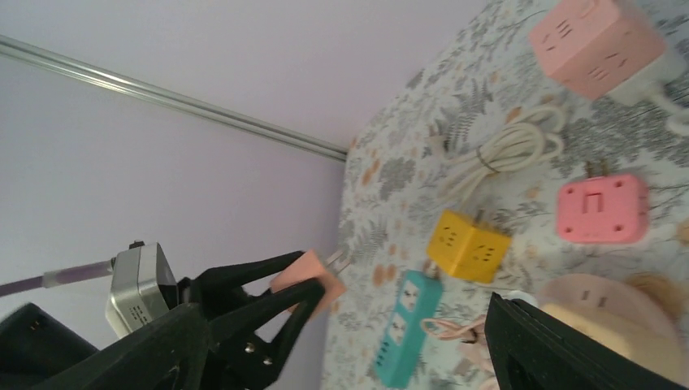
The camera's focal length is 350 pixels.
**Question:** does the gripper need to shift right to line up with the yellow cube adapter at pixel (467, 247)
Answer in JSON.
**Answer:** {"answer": true}

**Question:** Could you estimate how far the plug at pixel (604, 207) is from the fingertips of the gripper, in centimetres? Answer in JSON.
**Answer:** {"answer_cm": 28.4}

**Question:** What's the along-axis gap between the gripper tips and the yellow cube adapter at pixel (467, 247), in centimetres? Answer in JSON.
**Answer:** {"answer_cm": 23.6}

